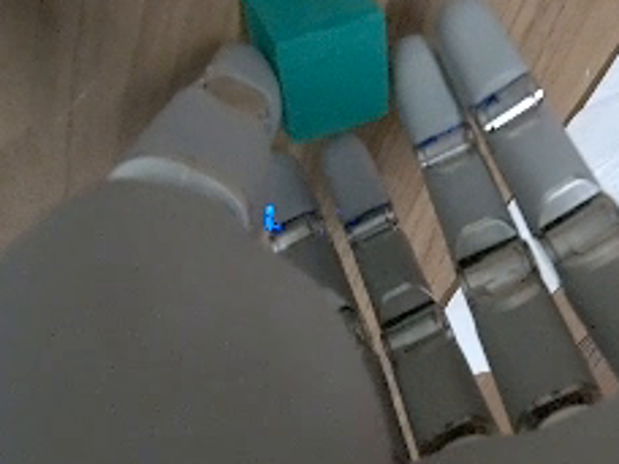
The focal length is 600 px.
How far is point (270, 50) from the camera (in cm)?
12.4
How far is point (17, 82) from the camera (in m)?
0.13
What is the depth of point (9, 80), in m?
0.13
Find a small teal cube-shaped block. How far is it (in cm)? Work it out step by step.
Position in the image: (310, 14)
Edge pixels: (273, 64), (384, 27)
Size in pixels = √((384 − 273)² + (64 − 27)²) = 117 px
Actual size ≈ 2.4 cm
Depth = focal length × actual size ÷ size in pixels = 600 × 2.4 ÷ 117 = 12.3 cm
